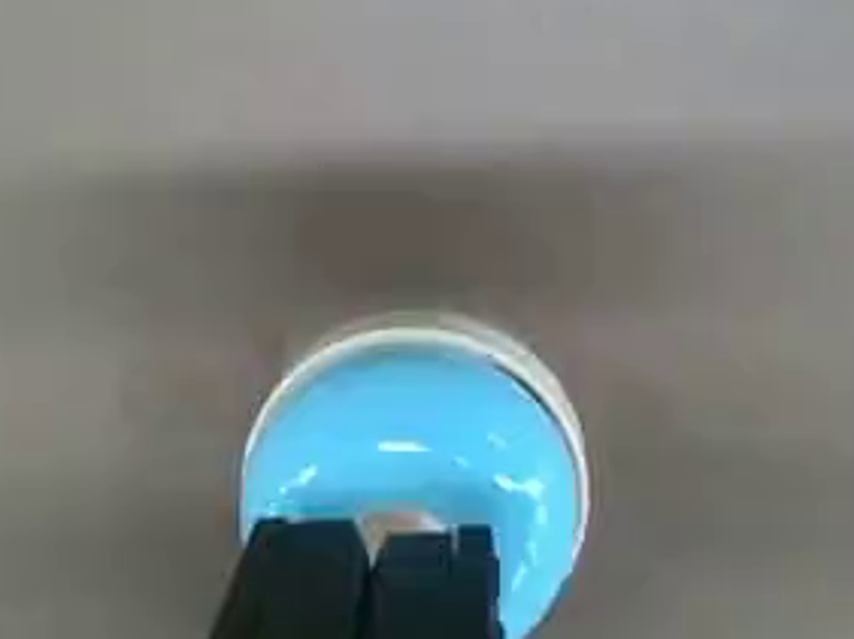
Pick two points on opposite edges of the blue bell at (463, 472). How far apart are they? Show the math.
Physical span ≈ 5.9 cm
Edges: (270, 395), (585, 521)
Span in pixels = √((585 − 270)² + (521 − 395)²) = 339 px
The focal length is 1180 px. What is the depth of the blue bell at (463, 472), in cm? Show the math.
Distance from the camera = focal length × physical span ÷ span in pixels = 1180 × 5.9 ÷ 339 = 20.5 cm
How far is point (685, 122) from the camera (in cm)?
20.5
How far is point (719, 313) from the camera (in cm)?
21.1
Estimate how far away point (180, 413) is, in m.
0.218
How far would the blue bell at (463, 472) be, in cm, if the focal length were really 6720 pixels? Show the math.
Distance from the camera = focal length × physical span ÷ span in pixels = 6720 × 5.9 ÷ 339 = 117.0 cm
